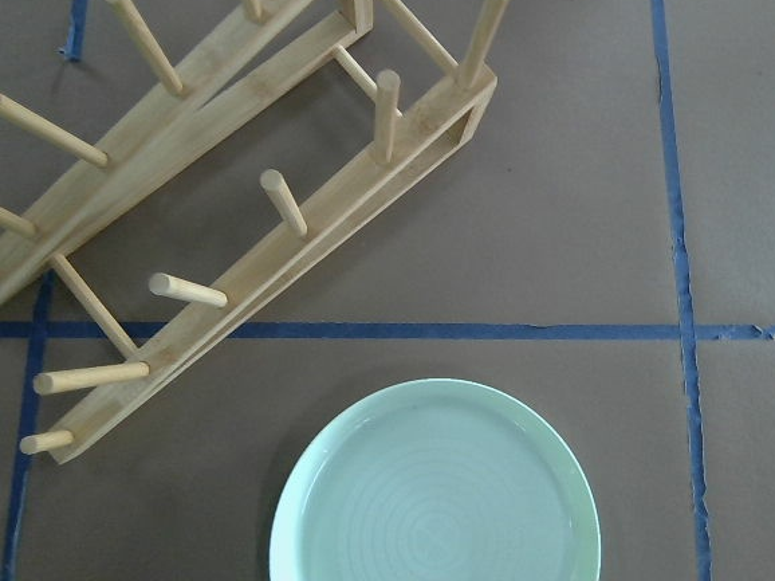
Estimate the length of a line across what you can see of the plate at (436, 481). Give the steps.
Physical size ~ 17.0 cm
Opposite edges: (288, 480), (585, 480)
Size in pixels = 585 - 288 = 297 px
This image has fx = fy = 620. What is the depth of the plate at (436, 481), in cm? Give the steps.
Distance = focal length * physical size / size in pixels = 620 * 17.0 / 297 = 35.5 cm
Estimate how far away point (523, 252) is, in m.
0.402
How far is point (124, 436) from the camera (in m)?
0.362
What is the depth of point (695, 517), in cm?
38.1
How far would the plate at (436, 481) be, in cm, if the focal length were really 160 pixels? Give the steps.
Distance = focal length * physical size / size in pixels = 160 * 17.0 / 297 = 9.2 cm
